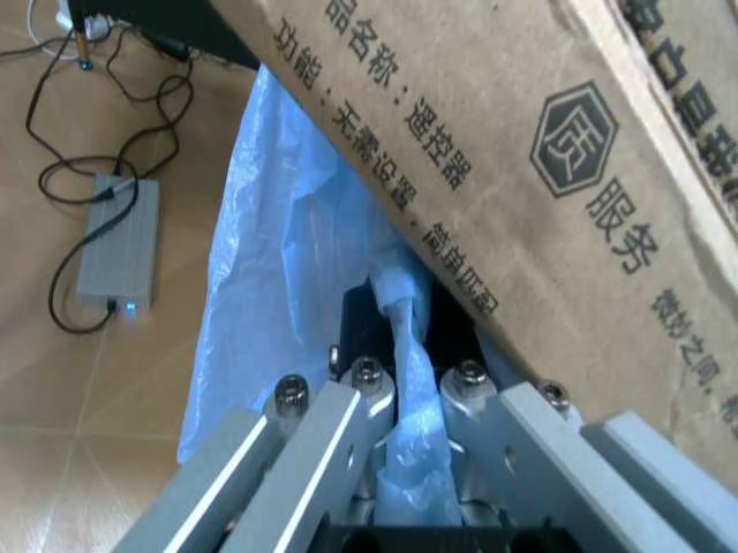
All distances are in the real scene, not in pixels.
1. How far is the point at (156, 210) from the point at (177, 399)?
Roughly 13.8 in.
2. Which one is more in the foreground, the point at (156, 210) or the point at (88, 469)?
The point at (88, 469).
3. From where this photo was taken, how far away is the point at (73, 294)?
Roughly 31.2 in.
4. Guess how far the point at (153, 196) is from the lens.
Roughly 35.8 in.
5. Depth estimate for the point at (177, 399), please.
Roughly 30.9 in.
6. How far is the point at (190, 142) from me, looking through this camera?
Roughly 41.5 in.
